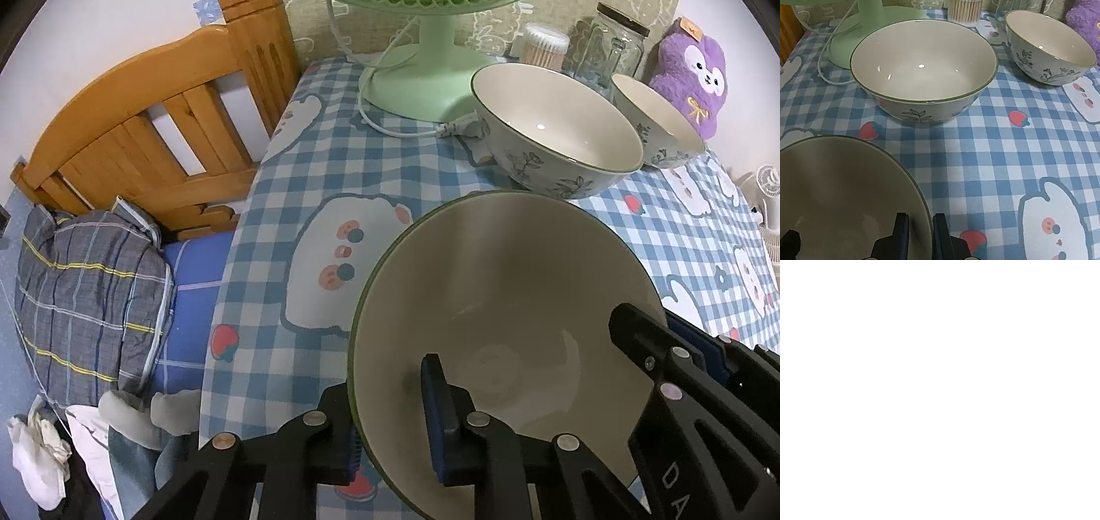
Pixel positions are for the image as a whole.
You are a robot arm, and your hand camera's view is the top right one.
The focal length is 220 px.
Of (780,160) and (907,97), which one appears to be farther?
(907,97)

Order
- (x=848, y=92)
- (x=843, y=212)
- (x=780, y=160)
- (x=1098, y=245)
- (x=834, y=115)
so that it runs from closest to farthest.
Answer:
(x=780, y=160)
(x=843, y=212)
(x=1098, y=245)
(x=834, y=115)
(x=848, y=92)

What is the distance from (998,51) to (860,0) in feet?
0.680

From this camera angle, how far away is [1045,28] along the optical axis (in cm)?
27.2

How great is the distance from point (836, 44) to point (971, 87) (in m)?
0.210

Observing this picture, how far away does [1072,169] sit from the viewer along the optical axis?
0.678 ft

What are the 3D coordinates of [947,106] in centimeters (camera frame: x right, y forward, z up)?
(0.6, 16.1, 1.7)

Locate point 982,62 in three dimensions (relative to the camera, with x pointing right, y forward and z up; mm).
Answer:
(40, 199, 64)

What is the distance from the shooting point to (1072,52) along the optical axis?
0.852 ft

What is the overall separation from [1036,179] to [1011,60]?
0.181m

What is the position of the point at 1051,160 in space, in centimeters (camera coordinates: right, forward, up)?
(11.8, 21.1, -2.8)

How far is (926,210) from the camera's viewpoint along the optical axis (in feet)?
0.336

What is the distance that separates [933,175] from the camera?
194 mm

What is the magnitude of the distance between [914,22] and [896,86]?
74mm

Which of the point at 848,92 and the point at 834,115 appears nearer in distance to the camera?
the point at 834,115

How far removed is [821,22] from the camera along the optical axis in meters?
0.371

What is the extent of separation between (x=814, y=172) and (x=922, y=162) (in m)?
0.100

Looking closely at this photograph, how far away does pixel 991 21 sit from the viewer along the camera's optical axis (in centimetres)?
36.6

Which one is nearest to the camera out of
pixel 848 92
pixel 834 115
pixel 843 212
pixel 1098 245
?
pixel 843 212

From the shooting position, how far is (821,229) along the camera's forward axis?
129 mm

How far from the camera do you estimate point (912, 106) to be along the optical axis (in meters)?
0.156

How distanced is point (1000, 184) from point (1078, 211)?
0.293 feet
